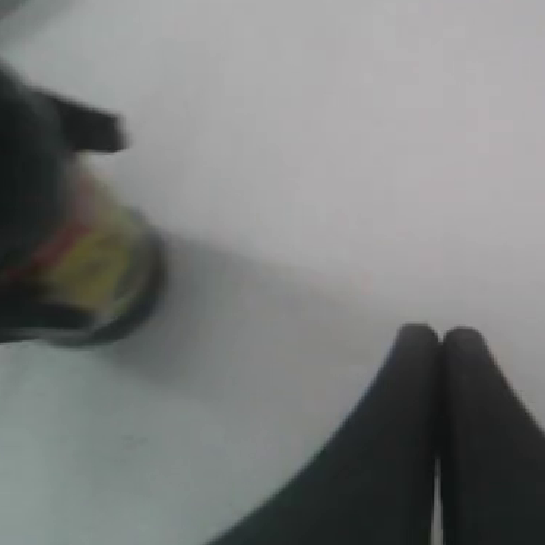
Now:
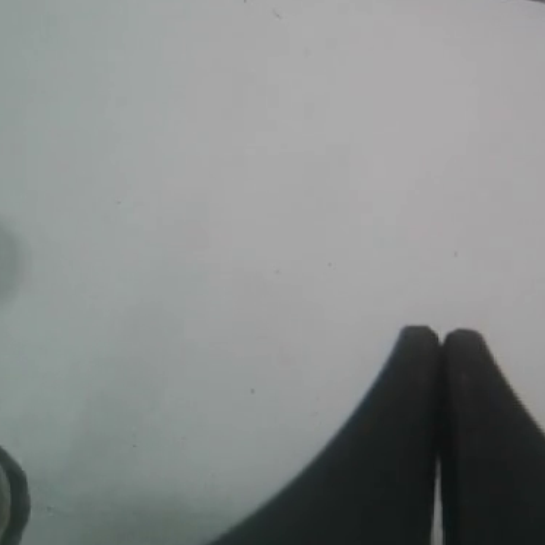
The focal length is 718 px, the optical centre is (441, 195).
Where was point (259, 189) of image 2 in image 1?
out of view
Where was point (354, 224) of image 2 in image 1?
out of view
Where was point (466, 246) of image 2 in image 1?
out of view
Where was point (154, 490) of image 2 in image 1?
[233, 214]
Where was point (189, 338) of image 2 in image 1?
[273, 76]
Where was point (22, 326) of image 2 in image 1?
[103, 38]
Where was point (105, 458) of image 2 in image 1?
[186, 177]
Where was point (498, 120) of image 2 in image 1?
out of view
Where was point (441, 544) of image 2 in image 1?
on the gripper
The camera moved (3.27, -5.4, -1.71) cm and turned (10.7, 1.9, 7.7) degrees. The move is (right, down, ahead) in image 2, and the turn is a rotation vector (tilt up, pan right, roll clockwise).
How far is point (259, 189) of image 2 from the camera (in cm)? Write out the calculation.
Same point in image 1: out of view, so can't triangulate
Depth by eye ≈ 43.1 cm
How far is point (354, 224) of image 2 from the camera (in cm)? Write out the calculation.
Same point in image 1: out of view, so can't triangulate
Depth by eye ≈ 42.5 cm
